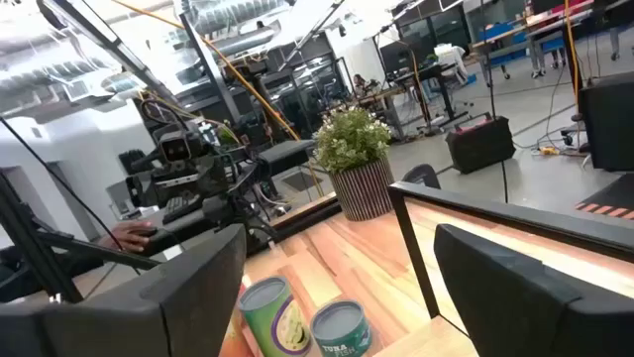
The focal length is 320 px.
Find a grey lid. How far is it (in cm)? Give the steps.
Pixel: (338, 318)
Edge pixels: (312, 330), (363, 309)
Apparent span = sqrt((363 - 312)^2 + (330 - 309)^2) = 55 px
Real span ≈ 6.3 cm
Depth = focal length * real span / apparent span = 320 * 6.3 / 55 = 36.7 cm
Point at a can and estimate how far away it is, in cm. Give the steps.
Pixel: (269, 307)
Edge pixels: (252, 331), (299, 310)
Apparent span = sqrt((299 - 252)^2 + (331 - 310)^2) = 51 px
Real span ≈ 5.8 cm
Depth = focal length * real span / apparent span = 320 * 5.8 / 51 = 36.4 cm
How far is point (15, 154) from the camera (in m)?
4.044
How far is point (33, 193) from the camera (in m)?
4.125
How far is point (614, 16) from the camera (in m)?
2.099
